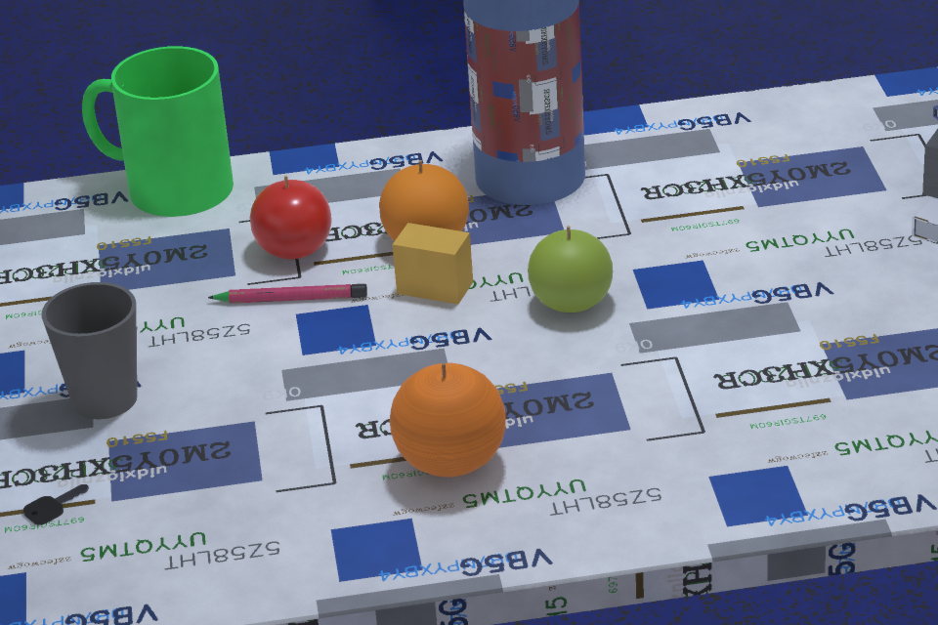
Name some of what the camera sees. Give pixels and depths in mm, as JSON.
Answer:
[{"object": "mug", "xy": [167, 130], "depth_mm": 1959}, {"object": "pen", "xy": [292, 293], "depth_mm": 1891}]

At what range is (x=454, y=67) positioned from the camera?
12.006 feet

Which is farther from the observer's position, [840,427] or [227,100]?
[227,100]

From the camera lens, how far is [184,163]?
6.490ft

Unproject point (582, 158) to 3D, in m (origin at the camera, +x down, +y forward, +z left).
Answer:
(-0.122, 2.000, -0.090)

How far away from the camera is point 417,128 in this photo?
3525 millimetres

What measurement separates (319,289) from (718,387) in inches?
12.46

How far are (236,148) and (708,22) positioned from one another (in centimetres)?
73.6

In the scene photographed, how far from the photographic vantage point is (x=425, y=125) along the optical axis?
3530 mm

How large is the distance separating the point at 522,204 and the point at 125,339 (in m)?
0.378

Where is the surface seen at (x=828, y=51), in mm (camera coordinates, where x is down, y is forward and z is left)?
(-375, 3635, -516)

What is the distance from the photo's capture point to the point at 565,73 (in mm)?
1934

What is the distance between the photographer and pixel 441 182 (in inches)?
75.20

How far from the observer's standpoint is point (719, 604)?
2.677 m

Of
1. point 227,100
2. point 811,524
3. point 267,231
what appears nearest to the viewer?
point 811,524

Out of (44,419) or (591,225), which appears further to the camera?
(591,225)

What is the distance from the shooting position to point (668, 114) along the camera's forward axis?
208.9 cm

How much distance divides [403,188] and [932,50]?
73.85 inches
